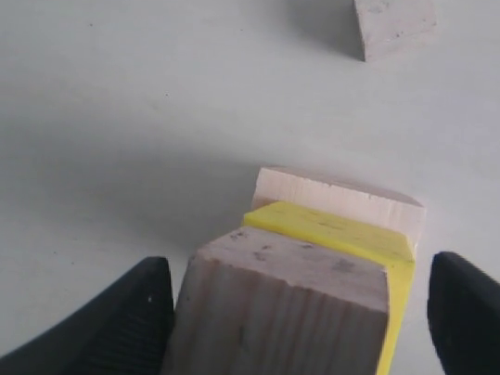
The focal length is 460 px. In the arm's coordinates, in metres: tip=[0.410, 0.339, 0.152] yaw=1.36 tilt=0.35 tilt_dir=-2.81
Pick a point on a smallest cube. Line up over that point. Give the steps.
Smallest cube: pixel (394, 7)
Where the gripper would land: (301, 289)
Error right in the image ≈ 0.026 m
Error up in the image ≈ 0.110 m
Image right, in the arm's axes = (cos(yaw), sin(yaw)) = (cos(1.36), sin(1.36)) = (0.209, 0.978)
Image up, in the arm's axes = (-sin(yaw), cos(yaw)) = (-0.978, 0.209)
Move = error right × image right + error up × image up = 0.026 × (0.209, 0.978) + 0.110 × (-0.978, 0.209) = (-0.102, 0.048) m
Goal = tip + move = (0.410, 0.339) + (-0.102, 0.048) = (0.308, 0.387) m
Length of the move = √((-0.102)² + 0.048²) = 0.113 m
Lined up before moving (within 0.02 m)? 0.113 ≥ 0.02, so no
